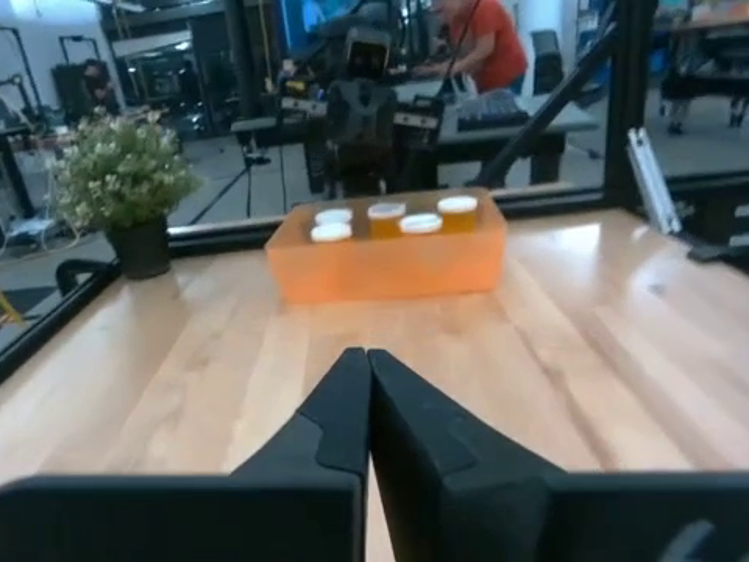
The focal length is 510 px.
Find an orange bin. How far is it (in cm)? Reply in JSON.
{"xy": [409, 266], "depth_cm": 52.0}
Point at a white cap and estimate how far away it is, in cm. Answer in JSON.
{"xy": [423, 224], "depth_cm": 54.5}
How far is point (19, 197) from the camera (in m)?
3.869
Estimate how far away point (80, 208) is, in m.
0.602
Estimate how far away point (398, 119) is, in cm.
55.9
